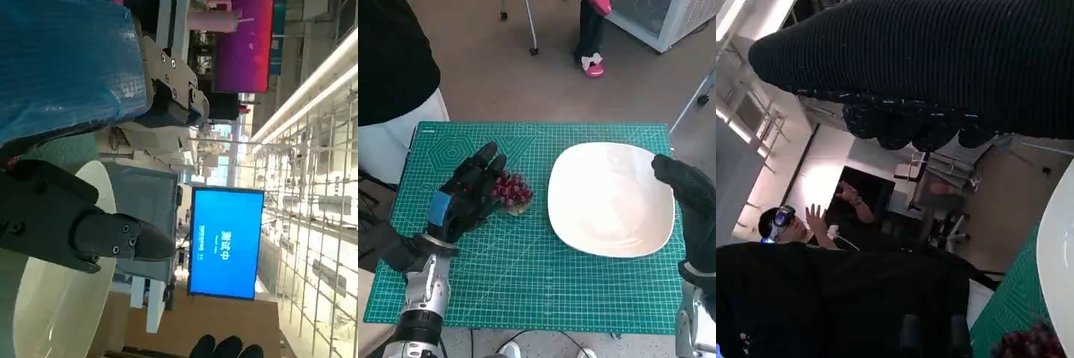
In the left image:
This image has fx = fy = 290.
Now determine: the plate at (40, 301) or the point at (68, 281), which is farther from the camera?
point at (68, 281)
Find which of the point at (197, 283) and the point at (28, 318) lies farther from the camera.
point at (197, 283)
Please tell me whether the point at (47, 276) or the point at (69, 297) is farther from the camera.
point at (69, 297)
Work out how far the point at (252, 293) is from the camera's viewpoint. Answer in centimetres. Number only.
158.6
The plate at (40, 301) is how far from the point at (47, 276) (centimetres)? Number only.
2.9
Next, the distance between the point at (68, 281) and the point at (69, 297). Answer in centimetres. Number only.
2.2
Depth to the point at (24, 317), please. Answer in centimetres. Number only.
29.6
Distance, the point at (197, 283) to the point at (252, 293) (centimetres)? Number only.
29.5
